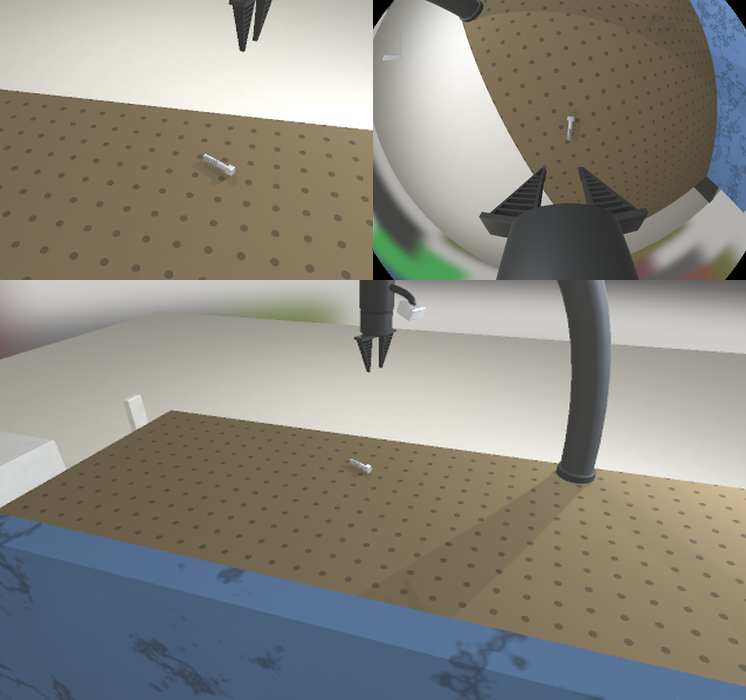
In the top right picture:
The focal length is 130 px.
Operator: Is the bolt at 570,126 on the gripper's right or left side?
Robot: right
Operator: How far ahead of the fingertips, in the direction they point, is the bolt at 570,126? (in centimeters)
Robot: 23.9
